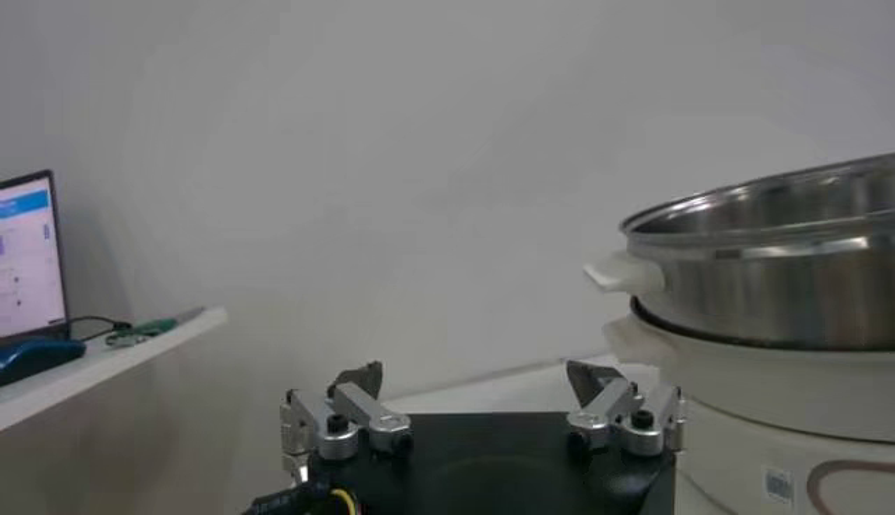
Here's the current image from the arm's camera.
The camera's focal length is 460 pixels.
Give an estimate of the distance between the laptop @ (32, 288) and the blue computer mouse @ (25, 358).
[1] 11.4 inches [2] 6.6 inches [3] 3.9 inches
[1]
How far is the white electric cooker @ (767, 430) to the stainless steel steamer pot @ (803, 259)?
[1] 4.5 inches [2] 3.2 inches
[1]
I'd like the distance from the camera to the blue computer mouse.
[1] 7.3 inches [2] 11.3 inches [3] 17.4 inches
[3]
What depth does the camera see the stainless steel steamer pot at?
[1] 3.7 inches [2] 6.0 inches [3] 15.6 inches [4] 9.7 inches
[4]
